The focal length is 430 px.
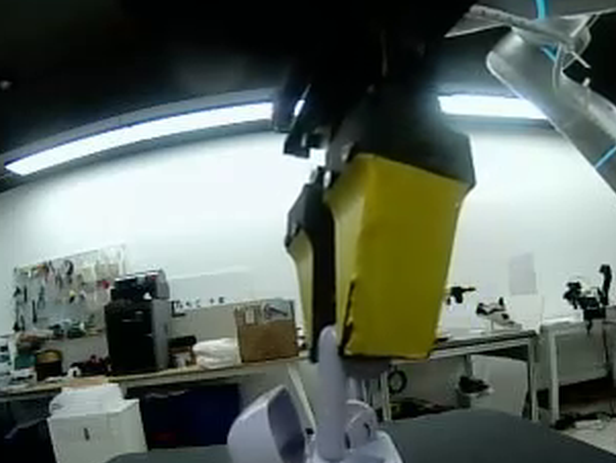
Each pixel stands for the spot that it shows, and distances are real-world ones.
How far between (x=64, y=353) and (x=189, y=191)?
1.625 m

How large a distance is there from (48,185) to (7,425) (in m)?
2.045

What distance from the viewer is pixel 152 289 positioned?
273.6 cm

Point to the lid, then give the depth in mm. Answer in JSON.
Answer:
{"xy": [271, 437], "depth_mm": 94}

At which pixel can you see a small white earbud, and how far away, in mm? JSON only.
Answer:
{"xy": [330, 394], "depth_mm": 90}

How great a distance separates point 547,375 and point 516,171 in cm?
170.7

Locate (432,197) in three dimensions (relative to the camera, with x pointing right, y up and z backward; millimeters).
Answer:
(24, 7, -82)

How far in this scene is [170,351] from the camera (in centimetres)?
276.5

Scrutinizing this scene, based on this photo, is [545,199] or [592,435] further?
[545,199]

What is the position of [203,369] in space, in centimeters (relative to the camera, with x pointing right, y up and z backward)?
(-63.1, -78.7, -241.0)

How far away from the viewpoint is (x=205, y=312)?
300.3 cm

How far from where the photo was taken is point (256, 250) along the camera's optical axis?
3167mm

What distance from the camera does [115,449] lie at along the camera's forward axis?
6.008 ft

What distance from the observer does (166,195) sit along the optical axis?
3.314 metres

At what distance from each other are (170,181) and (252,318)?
1470mm

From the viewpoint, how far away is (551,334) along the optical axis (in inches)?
99.83

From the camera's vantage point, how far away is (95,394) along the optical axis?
1.966 meters

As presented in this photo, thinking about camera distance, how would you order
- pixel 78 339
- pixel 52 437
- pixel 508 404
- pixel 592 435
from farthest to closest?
pixel 78 339 → pixel 508 404 → pixel 592 435 → pixel 52 437

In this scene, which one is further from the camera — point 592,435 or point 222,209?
point 222,209
